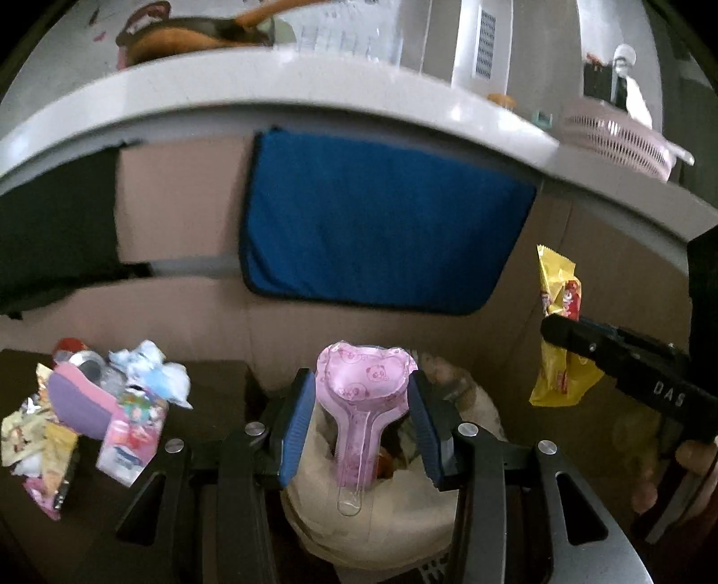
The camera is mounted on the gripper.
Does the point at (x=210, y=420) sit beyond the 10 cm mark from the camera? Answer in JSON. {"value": true}
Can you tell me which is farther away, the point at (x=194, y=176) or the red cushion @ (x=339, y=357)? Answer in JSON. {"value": null}
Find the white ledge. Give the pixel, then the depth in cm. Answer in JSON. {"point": [313, 90], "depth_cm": 18.2}
